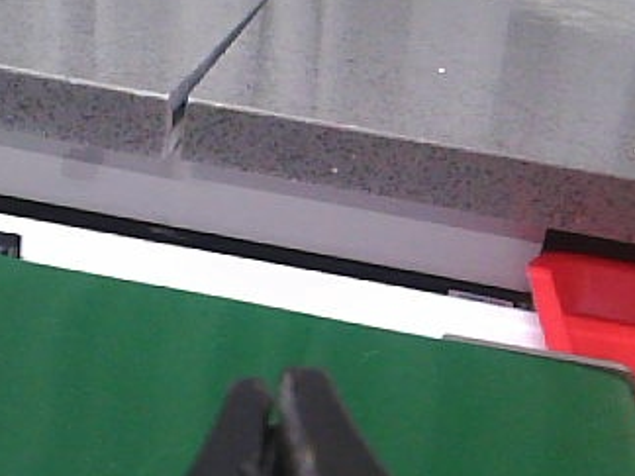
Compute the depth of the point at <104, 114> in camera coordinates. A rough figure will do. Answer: 54cm
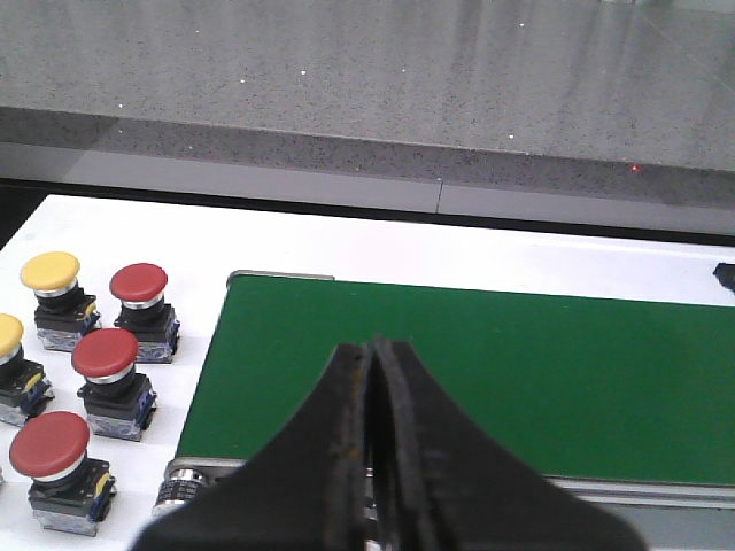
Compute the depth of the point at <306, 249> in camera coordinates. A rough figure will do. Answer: 56cm
